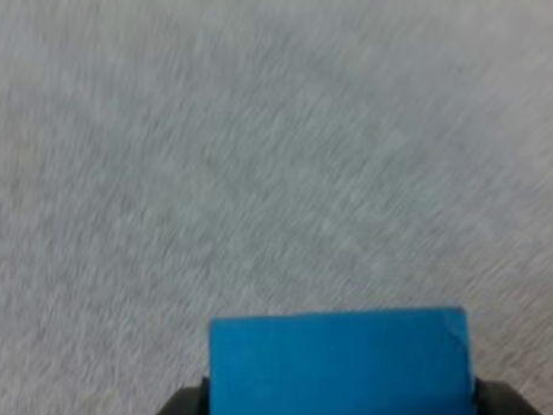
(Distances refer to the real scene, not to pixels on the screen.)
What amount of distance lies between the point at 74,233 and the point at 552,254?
0.203 m

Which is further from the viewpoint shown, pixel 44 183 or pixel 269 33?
pixel 269 33

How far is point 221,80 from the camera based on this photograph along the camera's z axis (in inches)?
13.47

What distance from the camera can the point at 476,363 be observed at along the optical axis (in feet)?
0.941

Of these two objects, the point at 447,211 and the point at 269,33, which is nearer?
the point at 447,211

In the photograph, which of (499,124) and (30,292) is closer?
(30,292)

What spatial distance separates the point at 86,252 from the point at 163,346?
53 millimetres

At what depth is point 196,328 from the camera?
11.48 inches

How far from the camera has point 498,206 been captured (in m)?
0.316

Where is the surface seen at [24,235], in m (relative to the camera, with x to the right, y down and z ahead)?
(-0.105, 0.012, 0.308)

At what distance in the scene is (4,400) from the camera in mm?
279

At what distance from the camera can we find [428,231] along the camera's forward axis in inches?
12.24

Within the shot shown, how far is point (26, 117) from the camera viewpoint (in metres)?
0.332

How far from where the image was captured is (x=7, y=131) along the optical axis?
0.329 m

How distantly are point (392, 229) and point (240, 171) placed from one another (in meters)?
0.072

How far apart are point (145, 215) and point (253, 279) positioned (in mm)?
54

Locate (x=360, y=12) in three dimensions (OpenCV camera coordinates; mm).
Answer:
(41, -96, 360)
